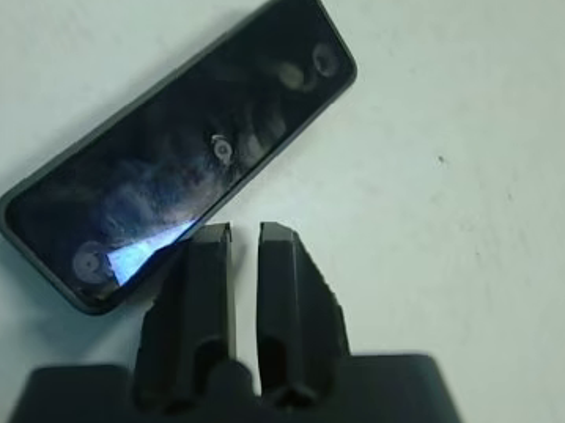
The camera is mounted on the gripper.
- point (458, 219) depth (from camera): 167 mm
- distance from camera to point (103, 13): 106 mm
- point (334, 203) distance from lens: 138 mm
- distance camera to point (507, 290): 180 mm
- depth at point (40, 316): 92 mm
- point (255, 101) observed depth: 111 mm
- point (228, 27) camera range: 124 mm
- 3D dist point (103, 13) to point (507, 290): 162 mm
